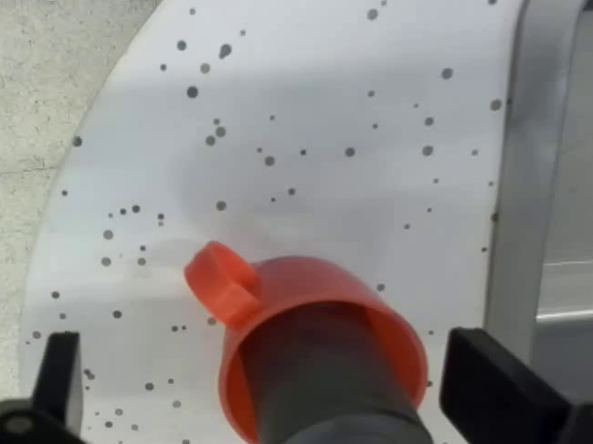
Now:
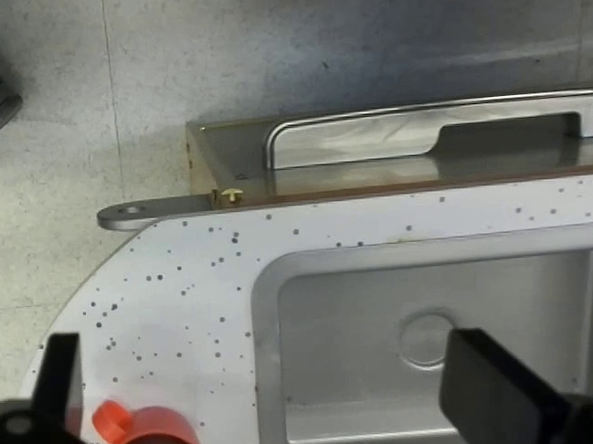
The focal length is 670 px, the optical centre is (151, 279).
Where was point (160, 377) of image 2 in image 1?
[308, 199]
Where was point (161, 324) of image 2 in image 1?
[319, 88]
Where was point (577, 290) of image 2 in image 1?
out of view
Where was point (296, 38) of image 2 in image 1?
out of view
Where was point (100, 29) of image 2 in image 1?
out of view
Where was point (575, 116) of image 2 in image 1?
out of view
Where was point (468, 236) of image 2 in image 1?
out of view
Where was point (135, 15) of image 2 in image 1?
out of view
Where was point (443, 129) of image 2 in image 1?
out of view
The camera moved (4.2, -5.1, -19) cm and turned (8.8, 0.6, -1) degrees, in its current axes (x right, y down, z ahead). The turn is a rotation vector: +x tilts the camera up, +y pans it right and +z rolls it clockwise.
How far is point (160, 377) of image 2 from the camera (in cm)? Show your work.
In image 1: (308, 199)
Lens distortion: small
Without the rotation = (308, 199) rotated by (-8.8, -0.6, 1) degrees = (300, 305)
Disparity in x = 300 − 160 = 140 px
Pixels from centre = 300 − 151 = 149 px
Depth = (focal length × move right − pixels from centre × move ahead) ÷ disparity = (670 × 4.2 − 149 × (-19)) ÷ 140 = (2814 − (-2831)) ÷ 140 = 5645 ÷ 140 = 40.3 cm
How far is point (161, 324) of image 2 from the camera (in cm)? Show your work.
In image 1: (319, 88)
Lens distortion: small
Without the rotation = (319, 88) rotated by (-8.8, -0.6, 1) degrees = (309, 199)
Disparity in x = 309 − 161 = 148 px
Pixels from centre = 309 − 151 = 158 px
Depth = (focal length × move right − pixels from centre × move ahead) ÷ disparity = (670 × 4.2 − 158 × (-19)) ÷ 148 = (2814 − (-3002)) ÷ 148 = 5816 ÷ 148 = 39.3 cm
